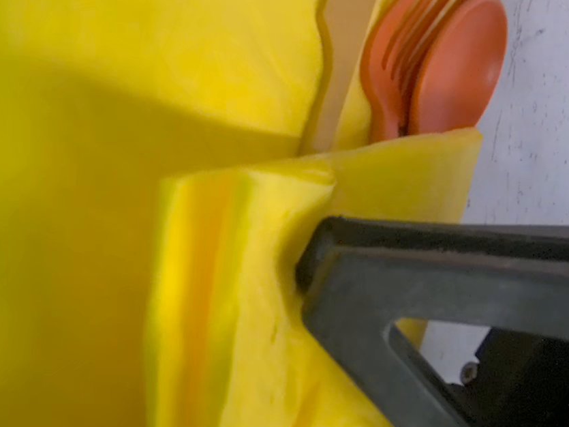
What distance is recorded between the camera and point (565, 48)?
0.848ft

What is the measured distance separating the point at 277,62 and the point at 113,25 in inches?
1.44

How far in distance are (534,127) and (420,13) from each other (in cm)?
12.2

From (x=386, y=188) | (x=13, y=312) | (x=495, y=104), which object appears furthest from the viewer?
(x=495, y=104)

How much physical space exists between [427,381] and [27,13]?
0.284 feet

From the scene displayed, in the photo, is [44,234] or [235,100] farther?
[235,100]

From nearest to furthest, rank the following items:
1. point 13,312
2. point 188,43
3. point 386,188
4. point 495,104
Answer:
1. point 13,312
2. point 188,43
3. point 386,188
4. point 495,104

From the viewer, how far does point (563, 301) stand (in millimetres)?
76

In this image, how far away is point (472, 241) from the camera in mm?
100

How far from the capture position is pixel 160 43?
0.278ft

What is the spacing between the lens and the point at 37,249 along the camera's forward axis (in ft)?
0.225

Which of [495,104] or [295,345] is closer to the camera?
[295,345]

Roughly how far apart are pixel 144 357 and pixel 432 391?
53 millimetres

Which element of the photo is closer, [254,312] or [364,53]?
[254,312]

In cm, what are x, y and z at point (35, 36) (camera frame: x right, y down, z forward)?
(-3.8, -2.4, 7.1)

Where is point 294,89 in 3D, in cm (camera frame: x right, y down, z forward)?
(0.2, -2.5, 10.8)

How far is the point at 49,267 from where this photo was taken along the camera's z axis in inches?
2.73

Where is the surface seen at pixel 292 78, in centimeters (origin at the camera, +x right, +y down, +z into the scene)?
(0.1, -2.7, 10.8)

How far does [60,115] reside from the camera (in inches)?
2.85

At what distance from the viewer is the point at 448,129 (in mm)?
142

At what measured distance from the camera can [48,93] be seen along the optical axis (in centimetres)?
7.2

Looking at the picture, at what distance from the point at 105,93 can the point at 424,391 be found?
0.074m

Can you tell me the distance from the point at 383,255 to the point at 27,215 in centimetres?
5.8
